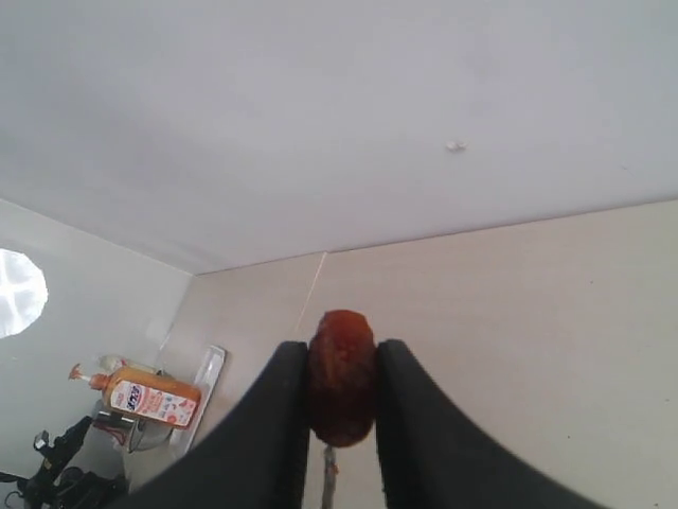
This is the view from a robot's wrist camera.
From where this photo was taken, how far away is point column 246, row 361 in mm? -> about 1077 mm
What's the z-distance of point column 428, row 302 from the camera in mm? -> about 590 mm
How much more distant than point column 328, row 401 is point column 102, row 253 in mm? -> about 1895 mm
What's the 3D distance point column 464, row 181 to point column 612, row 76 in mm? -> about 194 mm
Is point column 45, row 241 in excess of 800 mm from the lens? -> yes
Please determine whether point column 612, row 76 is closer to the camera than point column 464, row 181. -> yes
